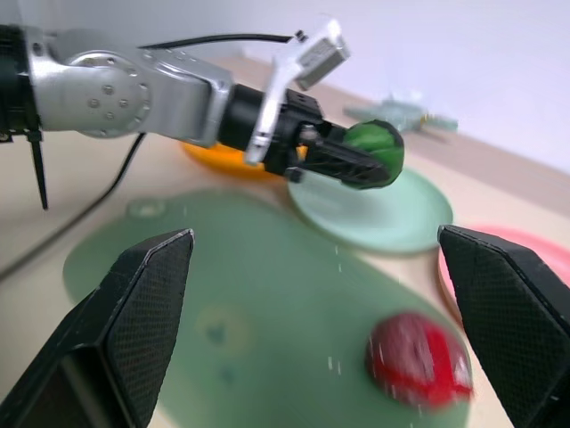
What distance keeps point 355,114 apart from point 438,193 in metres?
0.293

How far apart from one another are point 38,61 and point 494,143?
72.7cm

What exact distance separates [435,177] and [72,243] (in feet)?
1.528

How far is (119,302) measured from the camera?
0.062 metres

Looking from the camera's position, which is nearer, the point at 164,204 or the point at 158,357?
the point at 158,357

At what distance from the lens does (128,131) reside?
9.20 inches

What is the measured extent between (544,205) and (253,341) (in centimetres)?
47.5

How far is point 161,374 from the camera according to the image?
7.6cm

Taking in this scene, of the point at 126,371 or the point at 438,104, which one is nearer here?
the point at 126,371

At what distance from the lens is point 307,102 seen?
0.948 feet

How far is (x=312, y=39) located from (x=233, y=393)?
24.7 centimetres

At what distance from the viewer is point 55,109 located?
20.5 cm

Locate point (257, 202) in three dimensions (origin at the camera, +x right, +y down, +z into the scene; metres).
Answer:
(-0.026, -0.012, 0.390)

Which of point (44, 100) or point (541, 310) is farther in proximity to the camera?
point (44, 100)

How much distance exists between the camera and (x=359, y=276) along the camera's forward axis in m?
0.318

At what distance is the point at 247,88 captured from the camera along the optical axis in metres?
0.264

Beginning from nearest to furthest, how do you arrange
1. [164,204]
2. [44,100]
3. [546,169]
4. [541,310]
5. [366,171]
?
[541,310] → [44,100] → [366,171] → [164,204] → [546,169]

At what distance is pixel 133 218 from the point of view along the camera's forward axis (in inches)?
13.13

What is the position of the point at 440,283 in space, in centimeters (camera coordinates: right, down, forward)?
(14.9, 6.6, 32.8)

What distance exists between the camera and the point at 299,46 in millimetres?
258

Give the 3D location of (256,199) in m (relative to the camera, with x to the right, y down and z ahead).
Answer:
(-0.029, -0.016, 0.395)

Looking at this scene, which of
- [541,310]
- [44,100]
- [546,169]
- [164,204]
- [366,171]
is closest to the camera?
[541,310]

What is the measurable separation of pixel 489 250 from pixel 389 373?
0.164 m
